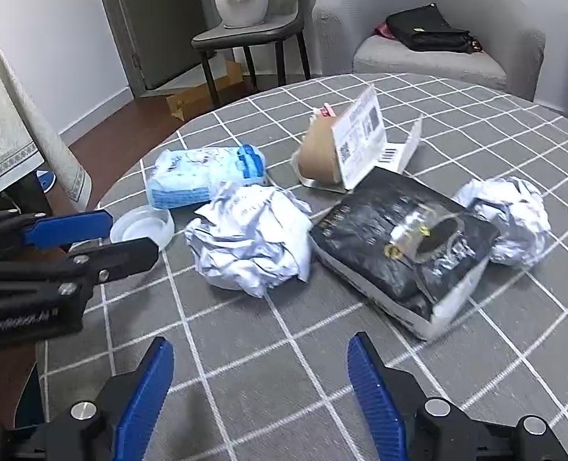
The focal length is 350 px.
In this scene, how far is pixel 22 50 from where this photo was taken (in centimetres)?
134.6

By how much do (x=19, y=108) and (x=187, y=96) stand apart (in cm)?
131.6

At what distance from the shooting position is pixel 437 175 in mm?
219

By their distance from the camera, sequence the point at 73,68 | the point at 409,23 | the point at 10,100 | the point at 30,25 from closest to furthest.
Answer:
1. the point at 10,100
2. the point at 409,23
3. the point at 30,25
4. the point at 73,68

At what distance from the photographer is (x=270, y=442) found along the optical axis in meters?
0.112

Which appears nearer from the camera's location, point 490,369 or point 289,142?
point 490,369

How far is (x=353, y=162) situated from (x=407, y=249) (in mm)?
89

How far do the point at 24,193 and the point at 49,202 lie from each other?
32.95 inches

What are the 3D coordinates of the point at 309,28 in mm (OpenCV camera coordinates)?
(135, -976, 1506)

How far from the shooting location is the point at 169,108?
1881mm

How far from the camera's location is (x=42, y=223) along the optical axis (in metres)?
0.175

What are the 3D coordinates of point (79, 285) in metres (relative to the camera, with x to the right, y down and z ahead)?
(-0.078, 0.021, 0.118)

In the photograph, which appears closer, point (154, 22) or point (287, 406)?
point (287, 406)

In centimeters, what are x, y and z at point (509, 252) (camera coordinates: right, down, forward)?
(10.4, 0.9, 13.9)

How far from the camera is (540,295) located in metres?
0.139

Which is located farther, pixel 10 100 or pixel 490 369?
pixel 10 100

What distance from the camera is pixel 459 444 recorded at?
0.060m

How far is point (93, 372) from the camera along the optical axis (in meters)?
0.139

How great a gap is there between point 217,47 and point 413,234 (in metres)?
1.365

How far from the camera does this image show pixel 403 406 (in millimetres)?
78

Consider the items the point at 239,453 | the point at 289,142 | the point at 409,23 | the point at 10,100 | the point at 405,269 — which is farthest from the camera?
the point at 409,23

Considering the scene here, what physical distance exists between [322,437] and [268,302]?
6.8 cm

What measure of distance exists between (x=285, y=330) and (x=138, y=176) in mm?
187
